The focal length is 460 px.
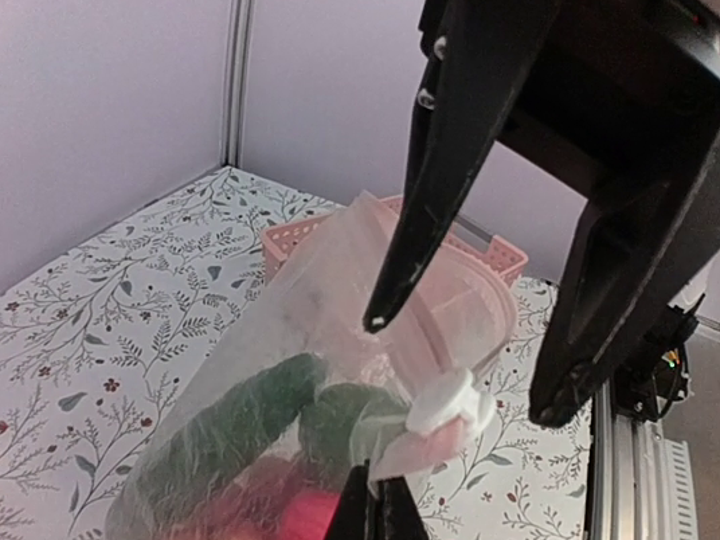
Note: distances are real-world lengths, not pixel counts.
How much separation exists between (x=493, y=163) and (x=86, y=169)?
2.039 ft

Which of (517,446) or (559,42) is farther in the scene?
(517,446)

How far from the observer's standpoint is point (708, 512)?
0.362 m

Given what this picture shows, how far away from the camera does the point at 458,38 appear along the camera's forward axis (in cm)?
7.5

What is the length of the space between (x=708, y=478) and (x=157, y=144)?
92.2 cm

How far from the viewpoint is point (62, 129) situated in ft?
1.622

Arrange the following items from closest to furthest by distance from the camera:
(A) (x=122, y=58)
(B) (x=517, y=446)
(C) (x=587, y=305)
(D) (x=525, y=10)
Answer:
1. (D) (x=525, y=10)
2. (C) (x=587, y=305)
3. (B) (x=517, y=446)
4. (A) (x=122, y=58)

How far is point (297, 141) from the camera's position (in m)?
0.819

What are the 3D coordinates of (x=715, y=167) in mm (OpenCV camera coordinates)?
(71, -20, 71)

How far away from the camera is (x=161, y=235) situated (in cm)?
62.5

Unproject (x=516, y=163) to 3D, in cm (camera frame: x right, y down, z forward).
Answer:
(25.0, -17.0, 68.8)

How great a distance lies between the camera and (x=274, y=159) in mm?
857

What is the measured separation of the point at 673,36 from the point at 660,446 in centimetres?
54.2

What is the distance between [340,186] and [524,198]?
13.00 inches

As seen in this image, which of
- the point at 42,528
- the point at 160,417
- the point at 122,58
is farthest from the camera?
the point at 122,58

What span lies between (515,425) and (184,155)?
2.232ft

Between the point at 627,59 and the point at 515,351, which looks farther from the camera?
the point at 515,351

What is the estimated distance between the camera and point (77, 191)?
557 millimetres

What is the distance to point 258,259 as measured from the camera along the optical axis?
621 mm

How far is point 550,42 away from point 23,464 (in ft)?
1.539

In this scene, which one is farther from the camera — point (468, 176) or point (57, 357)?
point (57, 357)

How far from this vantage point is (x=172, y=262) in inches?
22.85

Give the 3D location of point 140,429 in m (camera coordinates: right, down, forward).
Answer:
(-0.204, 0.149, 0.376)
